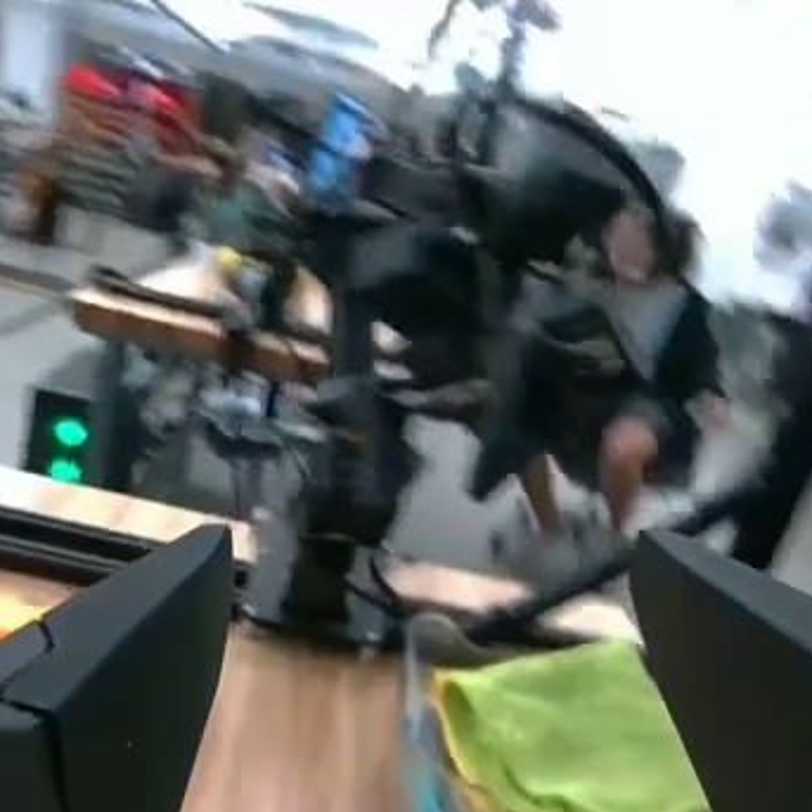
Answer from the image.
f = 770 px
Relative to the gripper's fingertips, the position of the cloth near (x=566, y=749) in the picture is lower.
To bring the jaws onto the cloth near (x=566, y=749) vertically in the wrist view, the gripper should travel 11.6 inches down.
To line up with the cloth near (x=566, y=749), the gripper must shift right.
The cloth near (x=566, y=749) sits 18.8 inches from the camera.
